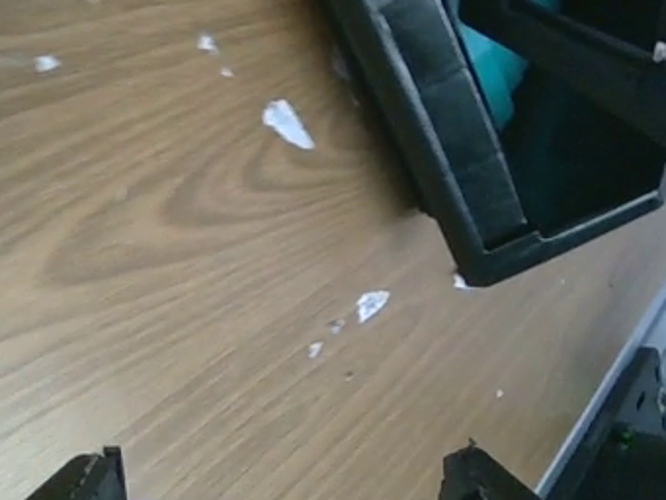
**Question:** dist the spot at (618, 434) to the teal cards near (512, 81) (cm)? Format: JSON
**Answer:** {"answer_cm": 21.6}

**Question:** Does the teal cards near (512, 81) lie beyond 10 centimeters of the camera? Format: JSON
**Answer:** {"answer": true}

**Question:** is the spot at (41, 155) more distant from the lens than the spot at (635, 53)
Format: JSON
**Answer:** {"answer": false}

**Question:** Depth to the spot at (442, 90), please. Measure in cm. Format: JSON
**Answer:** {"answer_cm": 21.8}

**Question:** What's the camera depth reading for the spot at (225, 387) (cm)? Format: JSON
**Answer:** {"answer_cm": 20.7}

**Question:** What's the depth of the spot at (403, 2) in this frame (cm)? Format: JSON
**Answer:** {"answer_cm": 20.1}

